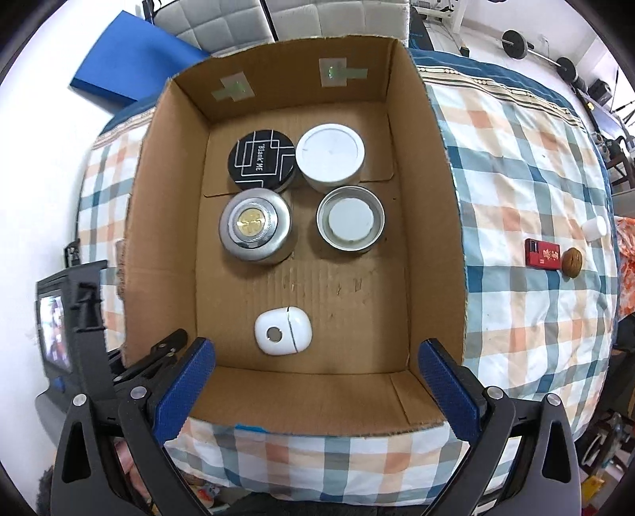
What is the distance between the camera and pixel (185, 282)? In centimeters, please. Approximately 25.1 centimeters.
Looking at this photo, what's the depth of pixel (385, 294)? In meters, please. Maybe 0.241 meters.
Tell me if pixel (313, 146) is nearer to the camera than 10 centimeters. No.
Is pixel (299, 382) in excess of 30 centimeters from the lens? No.
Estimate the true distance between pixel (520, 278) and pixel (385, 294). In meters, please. Close to 0.182 meters.
